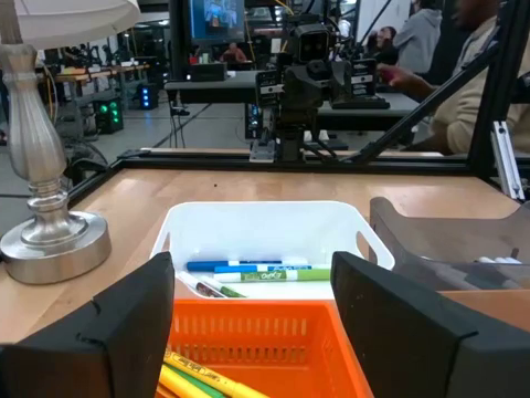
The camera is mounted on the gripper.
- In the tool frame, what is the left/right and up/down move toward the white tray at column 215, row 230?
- Left: 1.3 centimetres / down: 11.1 centimetres
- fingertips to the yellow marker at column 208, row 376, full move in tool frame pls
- Left: 1.7 centimetres / down: 14.6 centimetres / forward: 9.8 centimetres
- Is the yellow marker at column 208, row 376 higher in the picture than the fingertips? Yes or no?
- No
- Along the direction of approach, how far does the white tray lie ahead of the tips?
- 27.0 centimetres
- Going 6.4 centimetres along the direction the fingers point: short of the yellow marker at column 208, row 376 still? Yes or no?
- Yes
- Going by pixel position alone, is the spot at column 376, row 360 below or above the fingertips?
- Below
